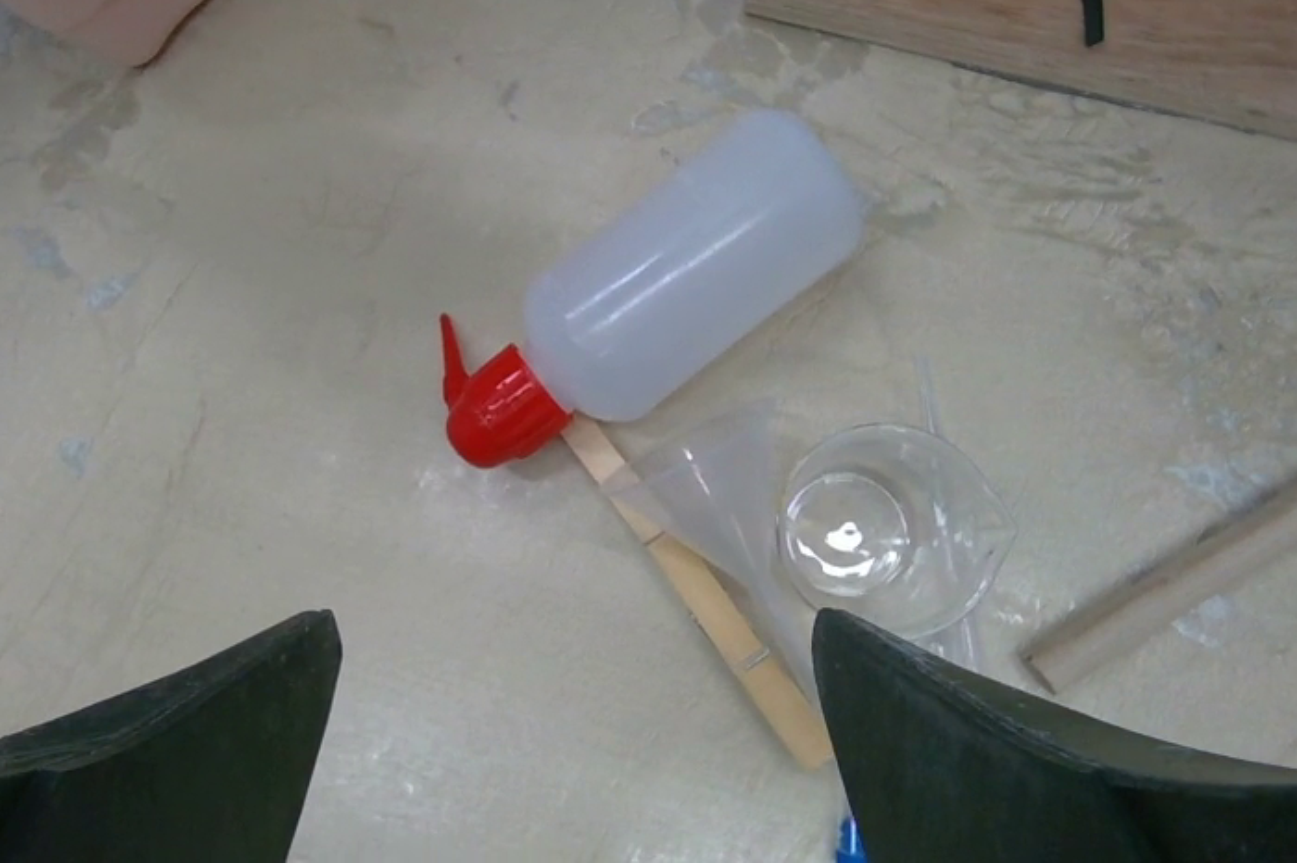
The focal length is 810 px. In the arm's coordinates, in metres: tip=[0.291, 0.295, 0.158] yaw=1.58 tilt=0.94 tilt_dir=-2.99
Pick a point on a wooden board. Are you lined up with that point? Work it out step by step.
Wooden board: at (1227, 49)
Where the gripper would land if it went straight down: (653, 605)
Offset right in the picture ≈ 0.201 m
Offset up in the picture ≈ 0.182 m
Picture right, in the arm's axes = (cos(yaw), sin(yaw)) = (cos(1.58), sin(1.58)) = (-0.009, 1.000)
Picture up, in the arm's axes = (-sin(yaw), cos(yaw)) = (-1.000, -0.009)
Move = offset right × picture right + offset up × picture up = 0.201 × (-0.009, 1.000) + 0.182 × (-1.000, -0.009) = (-0.184, 0.199) m
Target = tip + move = (0.291, 0.295) + (-0.184, 0.199) = (0.107, 0.494) m
Distance to move = √((-0.184)² + 0.199²) = 0.271 m
Lined up (within 0.02 m)? 0.271 ≥ 0.02, so no
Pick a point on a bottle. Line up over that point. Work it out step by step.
Bottle: at (742, 228)
Where the gripper would land if it went straight down: (653, 605)
Offset right in the picture ≈ 0.036 m
Offset up in the picture ≈ 0.114 m
Picture right, in the arm's axes = (cos(yaw), sin(yaw)) = (cos(1.58), sin(1.58)) = (-0.009, 1.000)
Picture up, in the arm's axes = (-sin(yaw), cos(yaw)) = (-1.000, -0.009)
Move = offset right × picture right + offset up × picture up = 0.036 × (-0.009, 1.000) + 0.114 × (-1.000, -0.009) = (-0.114, 0.035) m
Target = tip + move = (0.291, 0.295) + (-0.114, 0.035) = (0.177, 0.330) m
Distance to move = √((-0.114)² + 0.035²) = 0.119 m
Lined up already (within 0.02 m)? 0.119 ≥ 0.02, so no
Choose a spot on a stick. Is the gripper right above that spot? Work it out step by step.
Stick: at (1108, 626)
Where the gripper would land if it went straight down: (653, 605)
Offset right in the picture ≈ 0.147 m
Offset up in the picture ≈ -0.008 m
Picture right, in the arm's axes = (cos(yaw), sin(yaw)) = (cos(1.58), sin(1.58)) = (-0.009, 1.000)
Picture up, in the arm's axes = (-sin(yaw), cos(yaw)) = (-1.000, -0.009)
Move = offset right × picture right + offset up × picture up = 0.147 × (-0.009, 1.000) + (-0.008) × (-1.000, -0.009) = (0.007, 0.147) m
Target = tip + move = (0.291, 0.295) + (0.007, 0.147) = (0.298, 0.442) m
Distance to move = √(0.007² + 0.147²) = 0.147 m
Lined up (within 0.02 m)? 0.147 ≥ 0.02, so no
